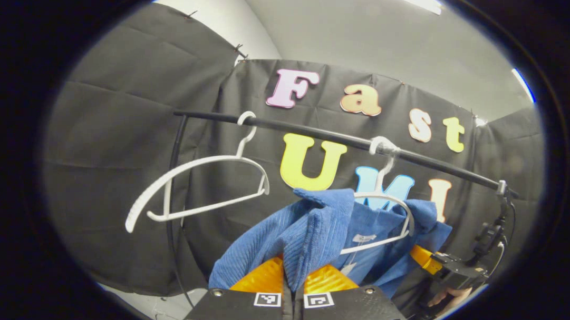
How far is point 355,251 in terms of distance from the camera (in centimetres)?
21.9

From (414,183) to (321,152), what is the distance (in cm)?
56.0

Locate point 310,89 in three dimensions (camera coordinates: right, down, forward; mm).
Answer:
(147, -483, 927)

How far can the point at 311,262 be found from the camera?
96 mm

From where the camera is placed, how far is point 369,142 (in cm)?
23.2

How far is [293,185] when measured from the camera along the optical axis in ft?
2.750

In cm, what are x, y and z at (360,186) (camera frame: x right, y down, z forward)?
(37.8, 15.0, 76.9)

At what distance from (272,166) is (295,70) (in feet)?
2.386

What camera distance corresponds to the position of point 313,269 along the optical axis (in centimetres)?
9.4

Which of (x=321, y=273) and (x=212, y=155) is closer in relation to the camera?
(x=321, y=273)

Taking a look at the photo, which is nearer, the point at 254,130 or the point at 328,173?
the point at 254,130

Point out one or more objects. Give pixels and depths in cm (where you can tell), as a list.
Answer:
- blue corduroy garment (320,226)
- bare white hanger (196,184)
- black rail (325,134): 25.8 cm

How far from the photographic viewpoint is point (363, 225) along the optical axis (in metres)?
0.232

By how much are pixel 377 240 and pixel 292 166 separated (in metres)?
0.639

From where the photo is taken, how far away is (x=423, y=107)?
2.492 feet

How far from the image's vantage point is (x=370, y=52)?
1.695 metres

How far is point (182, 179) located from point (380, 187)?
1000 mm

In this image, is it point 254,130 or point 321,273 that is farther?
point 254,130
